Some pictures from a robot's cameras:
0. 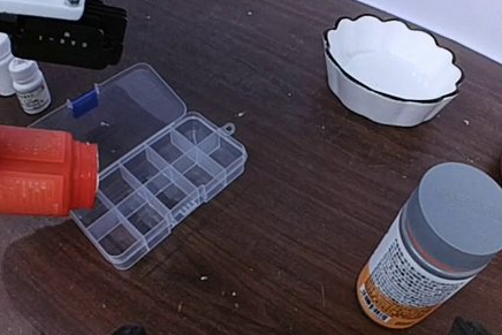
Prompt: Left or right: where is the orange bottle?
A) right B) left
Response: B)

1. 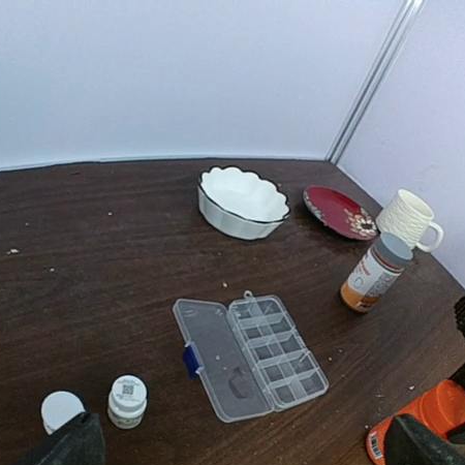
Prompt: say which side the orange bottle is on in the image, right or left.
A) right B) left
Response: A)

